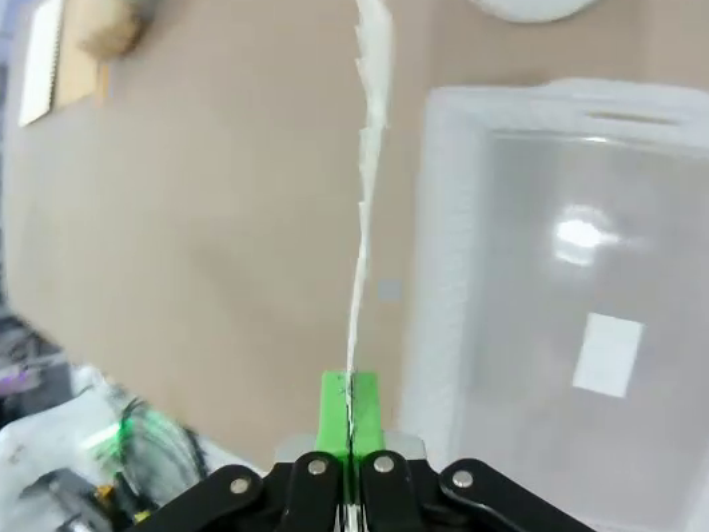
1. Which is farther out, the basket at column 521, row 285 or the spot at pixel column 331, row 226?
the spot at pixel column 331, row 226
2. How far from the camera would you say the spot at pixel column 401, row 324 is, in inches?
about 13.8 in
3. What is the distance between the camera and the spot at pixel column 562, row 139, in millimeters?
about 267 mm
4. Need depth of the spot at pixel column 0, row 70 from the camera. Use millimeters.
about 2906 mm
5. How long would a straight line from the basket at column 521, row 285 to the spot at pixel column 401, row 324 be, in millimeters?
about 95 mm
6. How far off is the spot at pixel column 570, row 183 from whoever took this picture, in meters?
about 0.269 m
